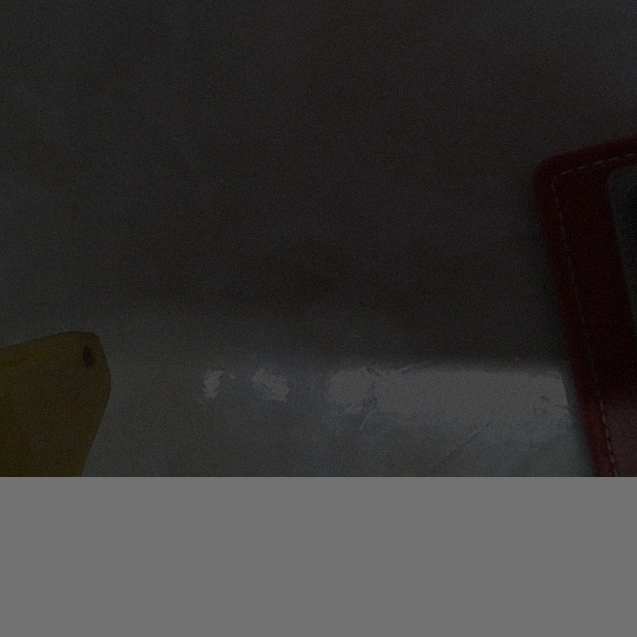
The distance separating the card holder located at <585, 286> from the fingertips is 0.04 m.
